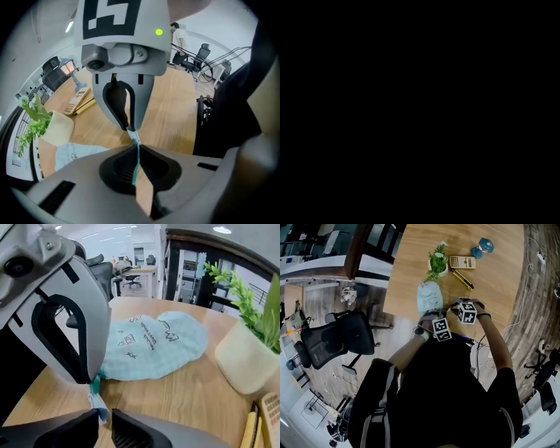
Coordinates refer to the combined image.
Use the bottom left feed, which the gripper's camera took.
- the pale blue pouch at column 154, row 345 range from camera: 15.2 centimeters
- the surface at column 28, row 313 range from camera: 6.8 centimeters
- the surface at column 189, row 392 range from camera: 12.9 centimeters
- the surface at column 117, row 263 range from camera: 142.8 centimeters
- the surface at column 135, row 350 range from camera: 15.4 centimeters
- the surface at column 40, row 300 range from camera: 7.0 centimeters
